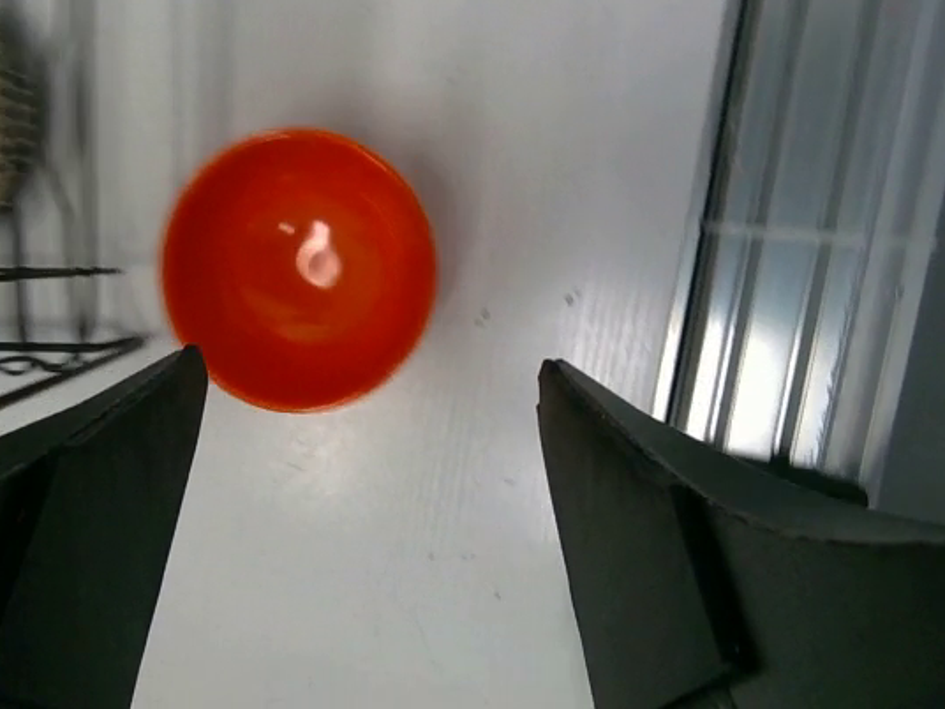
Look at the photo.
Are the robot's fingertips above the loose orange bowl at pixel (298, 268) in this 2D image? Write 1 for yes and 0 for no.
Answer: 0
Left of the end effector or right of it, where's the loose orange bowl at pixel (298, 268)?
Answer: Left
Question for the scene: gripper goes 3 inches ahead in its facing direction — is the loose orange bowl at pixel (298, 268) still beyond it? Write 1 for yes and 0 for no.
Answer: 1
